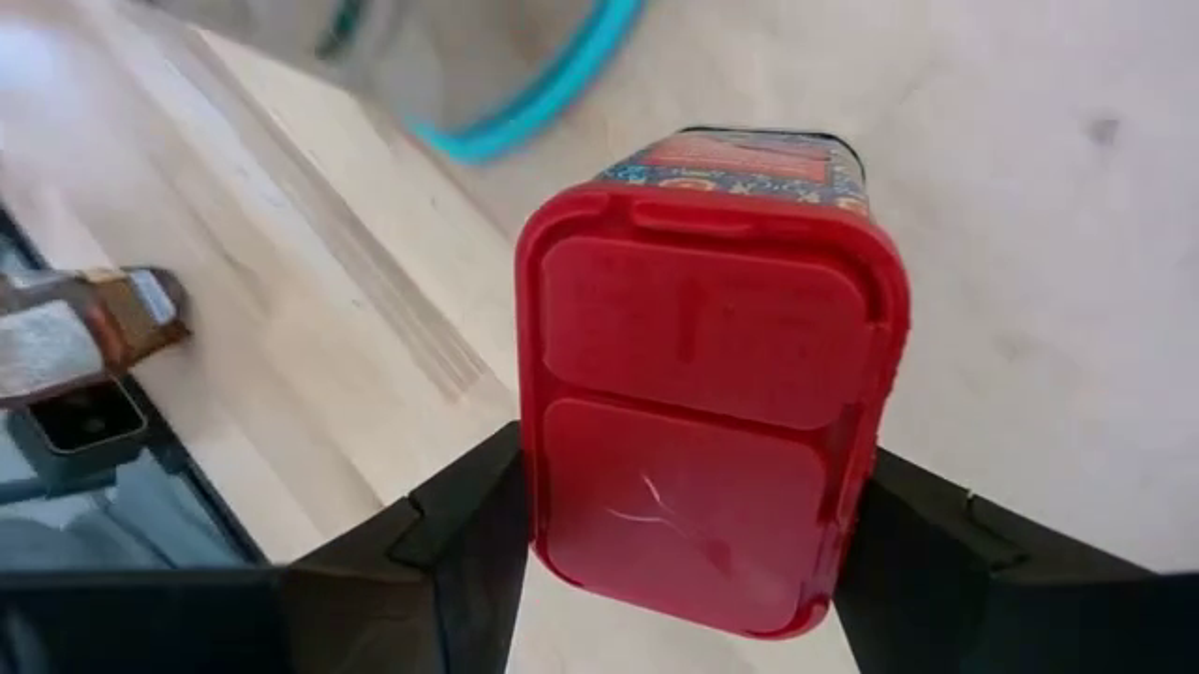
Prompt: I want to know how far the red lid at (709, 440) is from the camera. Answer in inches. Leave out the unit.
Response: 3.2

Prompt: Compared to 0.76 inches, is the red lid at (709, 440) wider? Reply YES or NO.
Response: YES

